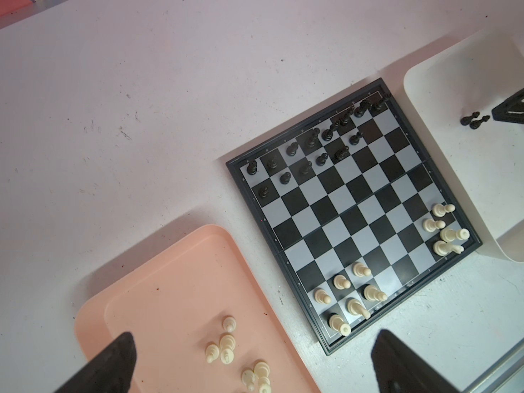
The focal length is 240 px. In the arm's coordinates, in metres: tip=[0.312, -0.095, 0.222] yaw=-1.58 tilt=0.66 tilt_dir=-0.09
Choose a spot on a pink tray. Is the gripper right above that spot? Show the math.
Pink tray: pixel (170, 301)
Spot straight below the gripper: (239, 289)
Error right in the image ≈ -0.084 m
Error up in the image ≈ -0.012 m
Image right, in the arm's axes = (cos(yaw), sin(yaw)) = (cos(-1.58), sin(-1.58)) = (-0.009, -1.000)
Image up, in the arm's axes = (-sin(yaw), cos(yaw)) = (1.000, -0.009)
Move = error right · image right + error up · image up = -0.084 · (-0.009, -1.000) + (-0.012) · (1.000, -0.009) = (-0.011, 0.084) m
Goal = tip + move = (0.312, -0.095) + (-0.011, 0.084) = (0.301, -0.011) m
Length of the move = √((-0.011)² + 0.084²) = 0.085 m
Lined up (within 0.02 m)? 0.085 ≥ 0.02, so no
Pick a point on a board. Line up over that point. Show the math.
Board: pixel (347, 213)
Spot straight below the gripper: (239, 289)
Error right in the image ≈ 0.137 m
Error up in the image ≈ 0.087 m
Image right, in the arm's axes = (cos(yaw), sin(yaw)) = (cos(-1.58), sin(-1.58)) = (-0.009, -1.000)
Image up, in the arm's axes = (-sin(yaw), cos(yaw)) = (1.000, -0.009)
Move = error right · image right + error up · image up = 0.137 · (-0.009, -1.000) + 0.087 · (1.000, -0.009) = (0.086, -0.138) m
Goal = tip + move = (0.312, -0.095) + (0.086, -0.138) = (0.398, -0.233) m
Length of the move = √(0.086² + (-0.138)²) = 0.163 m
Lined up to begin with (within 0.02 m)? 0.163 ≥ 0.02, so no
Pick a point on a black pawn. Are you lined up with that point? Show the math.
Black pawn: pixel (466, 119)
Spot straight below the gripper: (239, 289)
Error right in the image ≈ 0.331 m
Error up in the image ≈ 0.220 m
Image right, in the arm's axes = (cos(yaw), sin(yaw)) = (cos(-1.58), sin(-1.58)) = (-0.009, -1.000)
Image up, in the arm's axes = (-sin(yaw), cos(yaw)) = (1.000, -0.009)
Move = error right · image right + error up · image up = 0.331 · (-0.009, -1.000) + 0.220 · (1.000, -0.009) = (0.217, -0.333) m
Goal = tip + move = (0.312, -0.095) + (0.217, -0.333) = (0.529, -0.428) m
Length of the move = √(0.217² + (-0.333)²) = 0.397 m
Lined up (within 0.02 m)? 0.397 ≥ 0.02, so no
